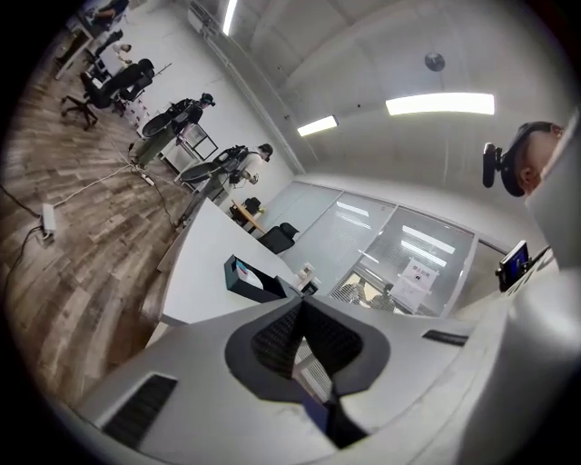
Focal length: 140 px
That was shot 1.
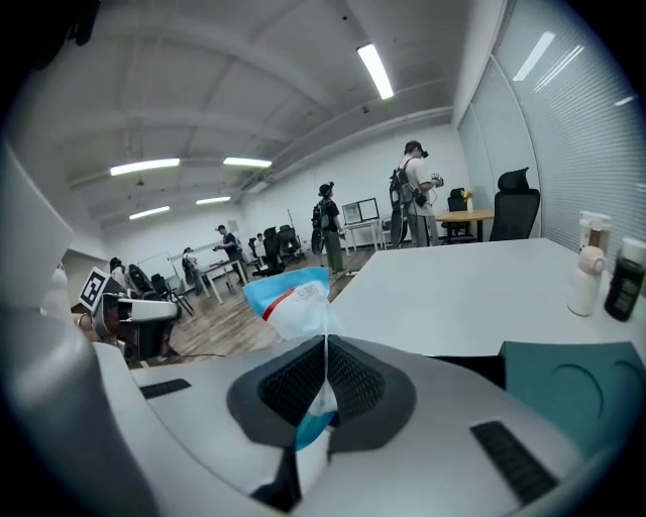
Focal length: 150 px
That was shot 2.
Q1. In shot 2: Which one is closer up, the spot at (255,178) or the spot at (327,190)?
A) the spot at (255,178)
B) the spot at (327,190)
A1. B

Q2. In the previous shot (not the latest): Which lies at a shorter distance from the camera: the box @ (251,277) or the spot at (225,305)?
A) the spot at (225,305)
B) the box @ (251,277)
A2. A

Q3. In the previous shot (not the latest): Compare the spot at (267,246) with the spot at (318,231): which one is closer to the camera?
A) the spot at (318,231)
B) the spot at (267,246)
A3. B

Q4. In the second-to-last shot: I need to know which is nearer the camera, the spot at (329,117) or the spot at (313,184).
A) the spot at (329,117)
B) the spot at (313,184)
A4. A

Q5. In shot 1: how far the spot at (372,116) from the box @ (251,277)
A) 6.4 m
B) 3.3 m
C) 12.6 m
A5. B

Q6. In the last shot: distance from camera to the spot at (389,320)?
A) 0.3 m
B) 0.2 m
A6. A

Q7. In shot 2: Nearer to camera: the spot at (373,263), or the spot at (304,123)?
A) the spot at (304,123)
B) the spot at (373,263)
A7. B

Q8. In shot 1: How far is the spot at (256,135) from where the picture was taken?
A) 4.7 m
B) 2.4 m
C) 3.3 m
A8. C

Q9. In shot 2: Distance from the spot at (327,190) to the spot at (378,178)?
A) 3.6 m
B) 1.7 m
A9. B

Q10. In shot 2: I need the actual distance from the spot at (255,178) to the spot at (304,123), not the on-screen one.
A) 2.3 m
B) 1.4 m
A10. A

